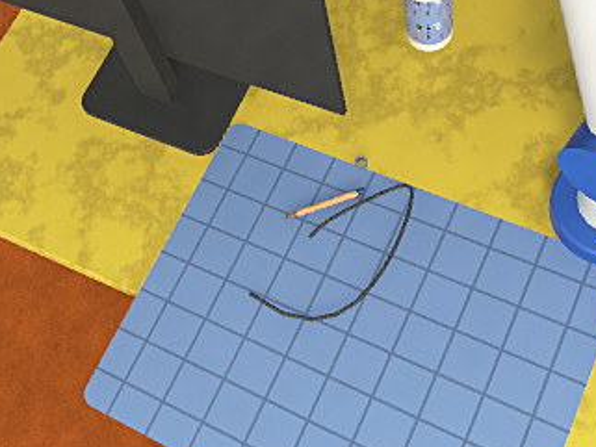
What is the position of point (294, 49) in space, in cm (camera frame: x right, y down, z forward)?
(-0.3, -19.6, 110.9)

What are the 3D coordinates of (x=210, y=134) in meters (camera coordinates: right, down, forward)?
(-0.117, -0.119, 1.330)

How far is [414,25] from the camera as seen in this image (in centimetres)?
129.8

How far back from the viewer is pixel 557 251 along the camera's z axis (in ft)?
3.991

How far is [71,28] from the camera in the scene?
1444 millimetres

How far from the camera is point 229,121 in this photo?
52.63 inches

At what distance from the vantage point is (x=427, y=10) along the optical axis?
49.44 inches

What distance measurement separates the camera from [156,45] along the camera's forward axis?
1243 mm

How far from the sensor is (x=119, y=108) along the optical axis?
1.366m

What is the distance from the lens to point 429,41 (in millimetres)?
1324

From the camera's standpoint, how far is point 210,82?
53.63 inches
